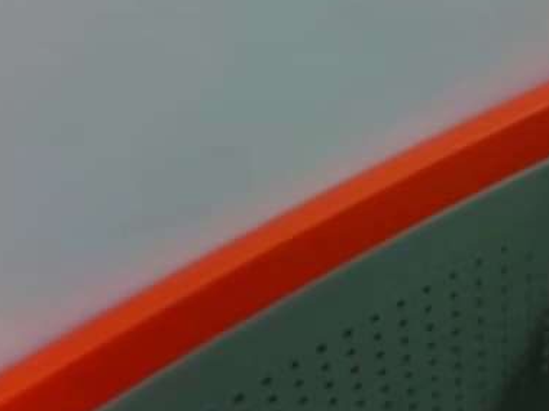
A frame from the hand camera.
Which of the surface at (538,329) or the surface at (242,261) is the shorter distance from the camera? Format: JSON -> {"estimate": "surface at (242,261)"}
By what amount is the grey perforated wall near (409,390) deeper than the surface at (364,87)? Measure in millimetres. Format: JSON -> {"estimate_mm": 70}
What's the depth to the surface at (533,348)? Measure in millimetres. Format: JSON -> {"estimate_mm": 340}
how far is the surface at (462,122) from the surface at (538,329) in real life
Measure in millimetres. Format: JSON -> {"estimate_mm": 107}
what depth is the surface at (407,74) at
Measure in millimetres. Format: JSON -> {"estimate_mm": 246}
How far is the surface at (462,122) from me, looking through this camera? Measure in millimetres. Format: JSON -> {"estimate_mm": 266}
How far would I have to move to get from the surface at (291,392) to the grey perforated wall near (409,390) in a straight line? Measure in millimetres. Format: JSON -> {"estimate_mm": 56}
